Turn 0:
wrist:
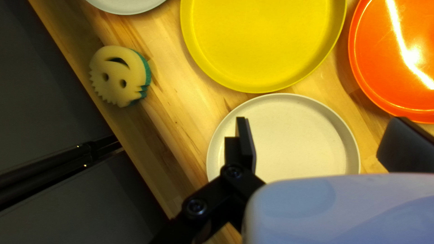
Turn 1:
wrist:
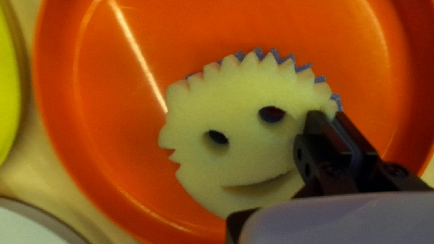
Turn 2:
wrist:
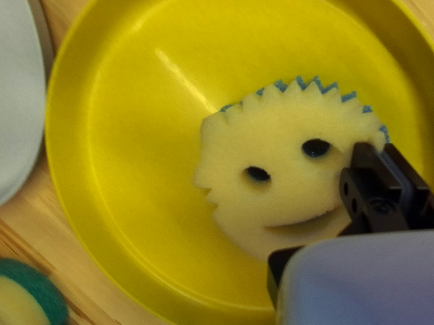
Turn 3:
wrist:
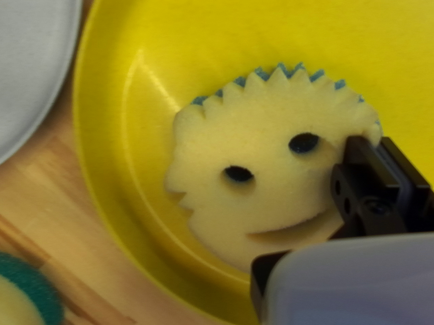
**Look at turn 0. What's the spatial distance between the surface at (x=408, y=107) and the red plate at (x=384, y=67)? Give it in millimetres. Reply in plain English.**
The direct distance between the surface at (x=408, y=107) and the red plate at (x=384, y=67) works out to 73 mm.

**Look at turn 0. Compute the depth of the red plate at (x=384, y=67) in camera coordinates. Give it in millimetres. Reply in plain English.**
Looking through the camera, the red plate at (x=384, y=67) is about 369 mm away.

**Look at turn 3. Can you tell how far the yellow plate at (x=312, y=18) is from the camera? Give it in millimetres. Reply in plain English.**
The yellow plate at (x=312, y=18) appears at a camera distance of 176 mm.

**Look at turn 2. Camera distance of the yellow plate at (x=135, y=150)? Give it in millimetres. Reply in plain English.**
The camera is separated from the yellow plate at (x=135, y=150) by 229 mm.

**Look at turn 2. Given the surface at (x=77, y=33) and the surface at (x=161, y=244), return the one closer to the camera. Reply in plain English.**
Between the surface at (x=77, y=33) and the surface at (x=161, y=244), the lens is nearest to the surface at (x=77, y=33).

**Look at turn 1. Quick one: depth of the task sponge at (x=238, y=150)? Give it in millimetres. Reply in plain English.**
Looking through the camera, the task sponge at (x=238, y=150) is about 167 mm away.

